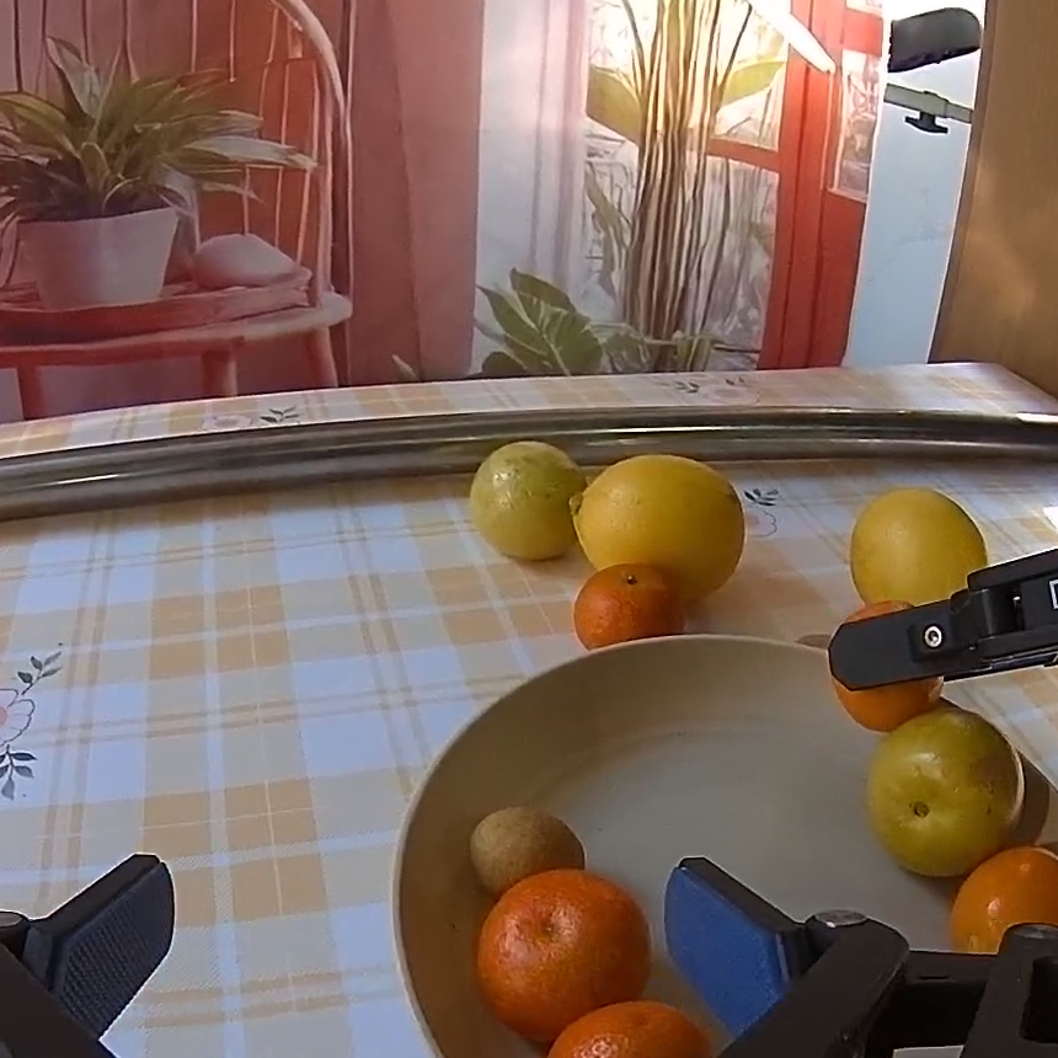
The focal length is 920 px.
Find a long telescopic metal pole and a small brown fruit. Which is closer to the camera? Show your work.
Long telescopic metal pole: at (308, 468), depth: about 39.9 cm
Small brown fruit: at (525, 849), depth: about 21.3 cm
Compare the depths: 21.3 < 39.9
Closer to the camera: small brown fruit
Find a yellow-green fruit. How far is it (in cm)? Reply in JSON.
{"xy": [944, 794], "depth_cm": 20.9}
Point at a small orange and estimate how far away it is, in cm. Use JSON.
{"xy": [1018, 898], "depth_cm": 18.5}
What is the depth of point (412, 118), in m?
0.680
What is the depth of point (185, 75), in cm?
62.6
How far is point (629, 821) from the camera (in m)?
0.249
